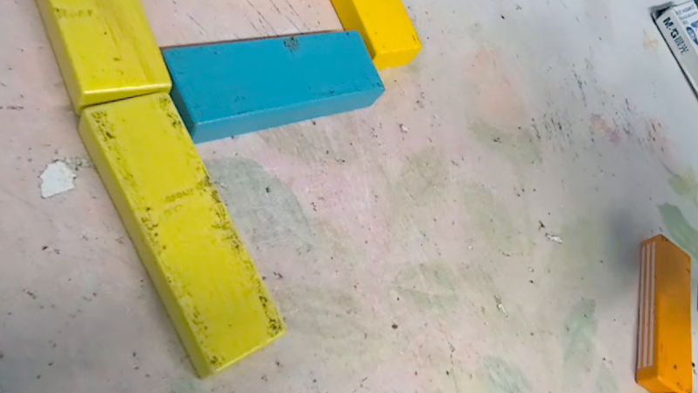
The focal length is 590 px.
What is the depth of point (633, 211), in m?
0.362
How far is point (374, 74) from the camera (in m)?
0.259
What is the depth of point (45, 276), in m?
0.177
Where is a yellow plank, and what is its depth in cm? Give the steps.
Position in the image: (191, 247)
Endpoints: (119, 101), (245, 355)
Size in the image = √((245 − 119)² + (355 − 101)²) = 284 px
Physical size ≈ 8.8 cm
Distance = focal length × physical size / size in the image = 590 × 8.8 / 284 = 18.3 cm
